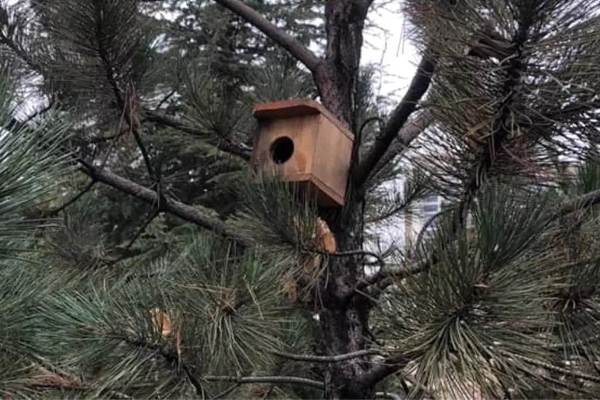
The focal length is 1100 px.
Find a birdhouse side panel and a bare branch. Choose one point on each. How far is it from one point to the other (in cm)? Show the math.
Birdhouse side panel: at (332, 158), depth ≈ 224.8 cm
Bare branch: at (155, 200), depth ≈ 230.3 cm
Offset in the image plane ≈ 37.9 cm
Depth offset = 230.3 − 224.8 = 5.5 cm
Distance = √(offset in the image plane² + depth offset²) = √(37.9² + 5.5²) = 38.3 cm
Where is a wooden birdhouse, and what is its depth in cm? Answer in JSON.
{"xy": [305, 147], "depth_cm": 220.3}
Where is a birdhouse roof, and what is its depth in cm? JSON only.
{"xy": [296, 112], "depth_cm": 222.7}
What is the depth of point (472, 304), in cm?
158.0
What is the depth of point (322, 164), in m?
2.212
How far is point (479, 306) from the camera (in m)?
1.579
